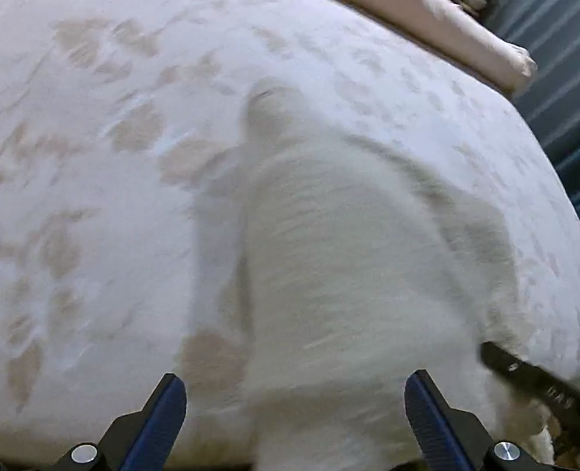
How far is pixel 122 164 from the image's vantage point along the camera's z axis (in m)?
0.251

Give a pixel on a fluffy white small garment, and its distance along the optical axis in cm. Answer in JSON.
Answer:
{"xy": [342, 278], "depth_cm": 19.2}

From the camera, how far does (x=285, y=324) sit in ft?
0.593

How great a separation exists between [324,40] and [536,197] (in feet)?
1.854

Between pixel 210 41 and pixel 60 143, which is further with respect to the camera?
pixel 210 41

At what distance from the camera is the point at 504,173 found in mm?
633

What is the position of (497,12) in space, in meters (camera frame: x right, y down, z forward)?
(1.160, -1.346, 1.562)

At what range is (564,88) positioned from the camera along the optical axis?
1.178m

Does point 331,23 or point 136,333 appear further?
point 331,23

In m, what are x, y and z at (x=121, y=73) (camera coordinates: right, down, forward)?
(-0.162, -0.163, 0.304)

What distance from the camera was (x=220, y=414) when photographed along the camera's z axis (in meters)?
0.194

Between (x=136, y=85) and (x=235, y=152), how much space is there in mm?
123

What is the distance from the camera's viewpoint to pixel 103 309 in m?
0.193

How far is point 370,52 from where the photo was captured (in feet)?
2.027

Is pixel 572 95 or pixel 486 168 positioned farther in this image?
pixel 572 95

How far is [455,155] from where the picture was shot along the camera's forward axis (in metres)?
0.536

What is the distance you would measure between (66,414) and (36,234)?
0.372 ft

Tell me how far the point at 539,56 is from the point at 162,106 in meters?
1.819
